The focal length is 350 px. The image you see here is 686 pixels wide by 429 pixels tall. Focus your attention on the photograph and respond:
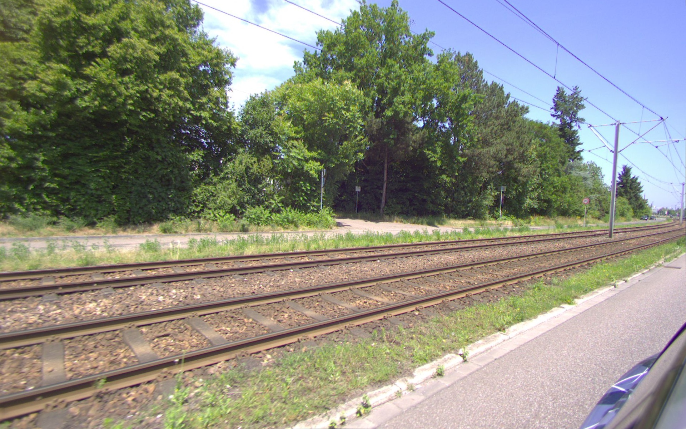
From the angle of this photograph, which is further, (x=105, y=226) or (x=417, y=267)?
(x=105, y=226)

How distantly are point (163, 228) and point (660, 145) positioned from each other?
28.1m

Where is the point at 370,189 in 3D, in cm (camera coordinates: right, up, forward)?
(298, 183, 3264)

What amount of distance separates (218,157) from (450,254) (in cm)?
1384

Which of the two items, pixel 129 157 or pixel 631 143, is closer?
pixel 129 157

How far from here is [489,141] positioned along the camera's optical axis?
3235cm

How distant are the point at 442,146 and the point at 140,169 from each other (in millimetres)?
22801

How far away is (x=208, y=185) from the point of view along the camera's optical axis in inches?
683

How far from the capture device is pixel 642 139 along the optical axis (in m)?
22.0

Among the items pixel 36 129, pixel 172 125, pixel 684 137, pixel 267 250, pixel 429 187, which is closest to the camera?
pixel 267 250

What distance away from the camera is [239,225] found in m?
17.0

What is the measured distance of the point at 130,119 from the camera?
13294 millimetres

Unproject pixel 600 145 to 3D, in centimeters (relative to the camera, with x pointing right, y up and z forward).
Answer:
(1756, 416, 2373)

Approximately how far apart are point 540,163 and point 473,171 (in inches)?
277

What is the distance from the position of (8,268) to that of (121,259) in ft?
6.23

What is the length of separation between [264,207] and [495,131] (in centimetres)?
2690

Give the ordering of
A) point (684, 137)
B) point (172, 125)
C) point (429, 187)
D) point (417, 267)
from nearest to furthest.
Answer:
1. point (417, 267)
2. point (172, 125)
3. point (684, 137)
4. point (429, 187)

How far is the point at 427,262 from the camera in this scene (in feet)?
31.5

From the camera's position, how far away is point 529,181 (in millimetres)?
37387

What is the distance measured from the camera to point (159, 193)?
1554 centimetres

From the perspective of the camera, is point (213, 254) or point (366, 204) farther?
point (366, 204)

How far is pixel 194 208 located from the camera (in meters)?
16.7

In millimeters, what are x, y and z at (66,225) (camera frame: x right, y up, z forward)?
(-10097, -549, 13191)
